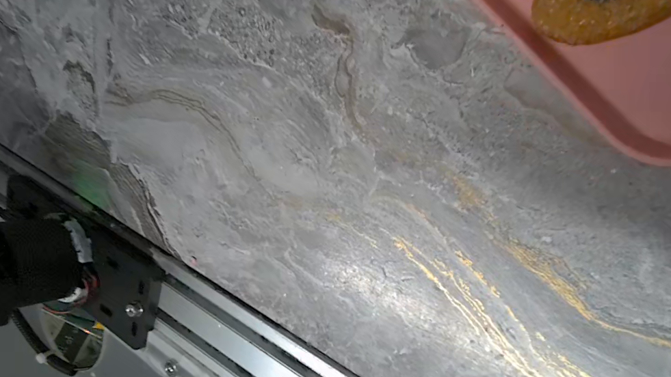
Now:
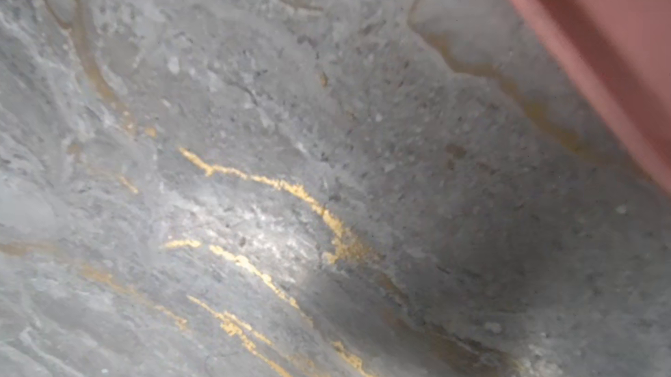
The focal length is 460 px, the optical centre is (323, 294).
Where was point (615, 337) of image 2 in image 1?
[616, 242]
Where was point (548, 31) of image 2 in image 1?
[563, 85]
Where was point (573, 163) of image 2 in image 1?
[586, 148]
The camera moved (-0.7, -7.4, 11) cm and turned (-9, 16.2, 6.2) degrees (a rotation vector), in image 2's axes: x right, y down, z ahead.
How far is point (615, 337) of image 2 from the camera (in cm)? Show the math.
Match in image 1: (616, 242)
Lens distortion: small
Corrected for the turn = (616, 242) rotated by (9, -16.2, -6.2) degrees = (454, 155)
Shift in y = 155 − 337 = -182 px
Pixels from centre = 155 − 294 = -139 px
Depth = (focal length × move down − pixels from centre × move ahead) ÷ shift = (460 × (-7.4) − (-139) × 11) ÷ (-182) = (-3404 − (-1529)) ÷ (-182) = -1875 ÷ (-182) = 10.3 cm
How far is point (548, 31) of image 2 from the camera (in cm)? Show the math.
Match in image 1: (563, 85)
Lens distortion: small, but non-square pixels can throw off triangulation
Estimated depth ≈ 8.2 cm
